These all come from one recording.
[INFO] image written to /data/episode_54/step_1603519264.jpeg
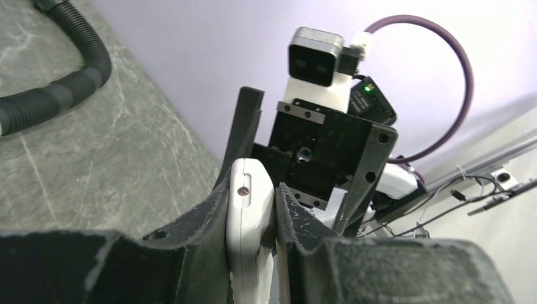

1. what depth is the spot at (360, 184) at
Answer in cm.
21 centimetres.
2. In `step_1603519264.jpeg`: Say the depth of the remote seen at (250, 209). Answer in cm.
11 centimetres.
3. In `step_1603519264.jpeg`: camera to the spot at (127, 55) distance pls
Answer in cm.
70 centimetres.
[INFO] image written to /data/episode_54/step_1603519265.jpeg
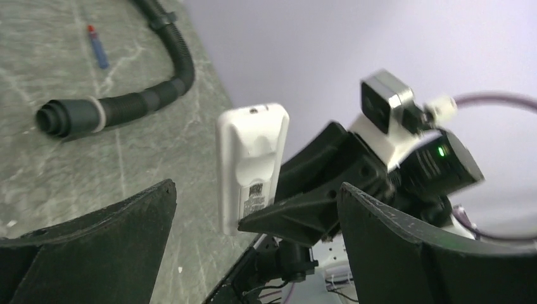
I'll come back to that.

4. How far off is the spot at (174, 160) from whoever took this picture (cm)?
55 centimetres.
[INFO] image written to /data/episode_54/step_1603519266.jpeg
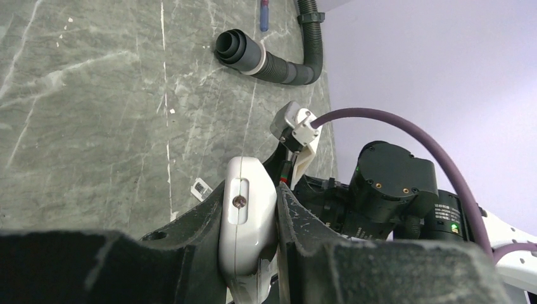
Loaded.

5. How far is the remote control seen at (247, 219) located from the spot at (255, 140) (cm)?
37 centimetres.
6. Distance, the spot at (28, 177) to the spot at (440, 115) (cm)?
83 centimetres.
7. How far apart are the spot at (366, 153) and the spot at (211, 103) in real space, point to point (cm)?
24 centimetres.
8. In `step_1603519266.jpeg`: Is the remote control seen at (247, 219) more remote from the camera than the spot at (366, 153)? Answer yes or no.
No.
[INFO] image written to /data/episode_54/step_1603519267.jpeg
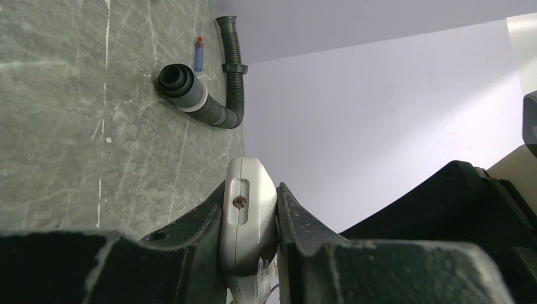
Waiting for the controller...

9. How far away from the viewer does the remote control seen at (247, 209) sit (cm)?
10 centimetres.
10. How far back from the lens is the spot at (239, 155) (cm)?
80 centimetres.
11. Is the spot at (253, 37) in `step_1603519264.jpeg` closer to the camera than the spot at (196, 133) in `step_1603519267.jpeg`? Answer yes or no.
No.
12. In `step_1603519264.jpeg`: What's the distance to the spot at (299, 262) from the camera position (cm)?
6 centimetres.
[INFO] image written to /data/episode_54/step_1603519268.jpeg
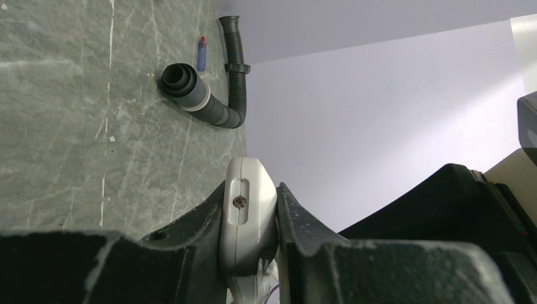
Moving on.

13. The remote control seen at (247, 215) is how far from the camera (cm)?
10 centimetres.
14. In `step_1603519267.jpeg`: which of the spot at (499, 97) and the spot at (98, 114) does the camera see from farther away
The spot at (499, 97).
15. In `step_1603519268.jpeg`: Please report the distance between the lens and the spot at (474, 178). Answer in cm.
15 centimetres.
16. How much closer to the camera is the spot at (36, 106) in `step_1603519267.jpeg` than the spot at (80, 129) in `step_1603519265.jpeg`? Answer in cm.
18 centimetres.
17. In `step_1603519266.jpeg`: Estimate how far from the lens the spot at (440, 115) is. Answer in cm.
72 centimetres.
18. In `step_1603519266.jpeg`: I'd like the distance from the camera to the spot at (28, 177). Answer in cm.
21 centimetres.
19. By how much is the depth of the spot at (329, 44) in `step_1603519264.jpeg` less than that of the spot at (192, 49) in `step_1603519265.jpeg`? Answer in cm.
55 centimetres.
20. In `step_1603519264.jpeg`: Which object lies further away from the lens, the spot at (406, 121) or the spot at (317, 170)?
The spot at (406, 121).
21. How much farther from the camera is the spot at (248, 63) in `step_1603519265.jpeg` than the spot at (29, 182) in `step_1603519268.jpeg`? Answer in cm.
62 centimetres.
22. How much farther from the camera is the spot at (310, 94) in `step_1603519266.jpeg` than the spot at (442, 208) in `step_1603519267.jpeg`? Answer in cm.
57 centimetres.
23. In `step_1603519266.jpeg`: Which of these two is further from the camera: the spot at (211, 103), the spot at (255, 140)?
The spot at (255, 140).
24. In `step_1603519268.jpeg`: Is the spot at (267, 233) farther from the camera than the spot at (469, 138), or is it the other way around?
The spot at (469, 138).
